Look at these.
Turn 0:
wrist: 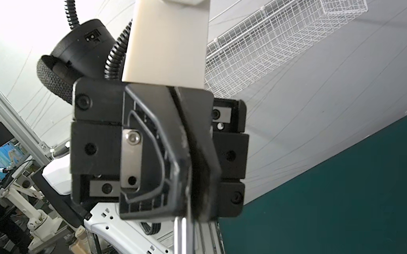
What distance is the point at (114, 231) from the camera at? about 17.3 inches
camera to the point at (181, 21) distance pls about 5.8 inches
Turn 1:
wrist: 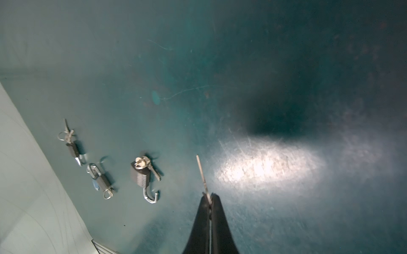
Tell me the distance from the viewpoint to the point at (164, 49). about 5.2 inches
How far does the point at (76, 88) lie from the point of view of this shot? about 9.7 inches
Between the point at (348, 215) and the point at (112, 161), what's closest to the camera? the point at (348, 215)
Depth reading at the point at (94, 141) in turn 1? about 11.1 inches
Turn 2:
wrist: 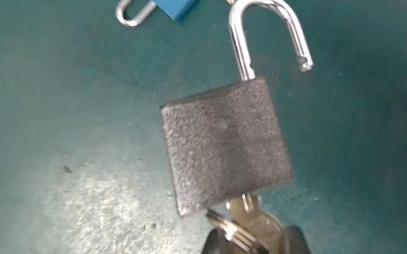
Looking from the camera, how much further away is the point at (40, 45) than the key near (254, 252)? about 6.5 inches
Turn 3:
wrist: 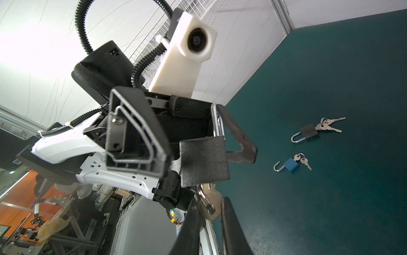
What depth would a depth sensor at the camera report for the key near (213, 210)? about 3.2 inches
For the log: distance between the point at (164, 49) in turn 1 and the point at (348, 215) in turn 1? about 7.4 inches
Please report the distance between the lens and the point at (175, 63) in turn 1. about 5.2 inches
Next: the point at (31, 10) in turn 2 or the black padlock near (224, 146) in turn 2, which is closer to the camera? the black padlock near (224, 146) in turn 2
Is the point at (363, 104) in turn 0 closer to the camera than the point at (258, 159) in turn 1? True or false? false
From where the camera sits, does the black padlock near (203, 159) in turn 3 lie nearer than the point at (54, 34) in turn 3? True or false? true
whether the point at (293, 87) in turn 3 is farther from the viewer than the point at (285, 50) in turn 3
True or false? false
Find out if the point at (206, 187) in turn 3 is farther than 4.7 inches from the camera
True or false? false
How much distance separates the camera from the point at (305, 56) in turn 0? about 27.3 inches
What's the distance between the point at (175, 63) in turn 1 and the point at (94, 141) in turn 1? about 10.4 inches
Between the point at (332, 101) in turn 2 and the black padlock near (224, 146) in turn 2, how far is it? about 5.4 inches
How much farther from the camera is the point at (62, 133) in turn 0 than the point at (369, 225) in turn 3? 18.5 inches
